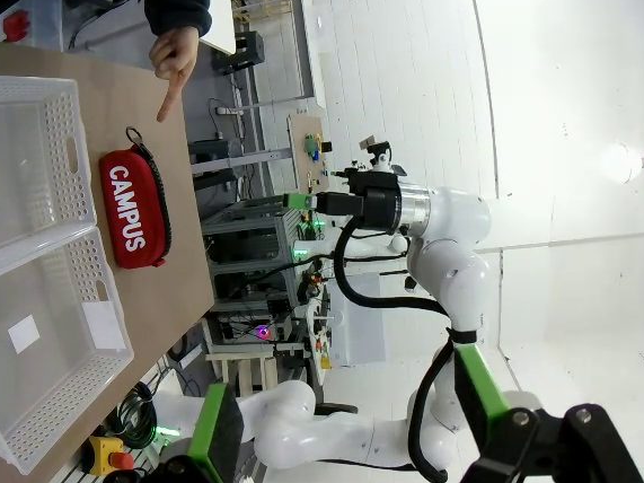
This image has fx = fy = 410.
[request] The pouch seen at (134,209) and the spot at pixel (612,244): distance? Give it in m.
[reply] 4.83
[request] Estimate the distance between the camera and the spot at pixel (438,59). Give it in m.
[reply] 3.78
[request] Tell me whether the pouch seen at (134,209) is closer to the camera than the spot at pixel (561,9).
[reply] Yes.
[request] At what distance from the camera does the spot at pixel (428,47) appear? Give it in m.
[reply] 3.76
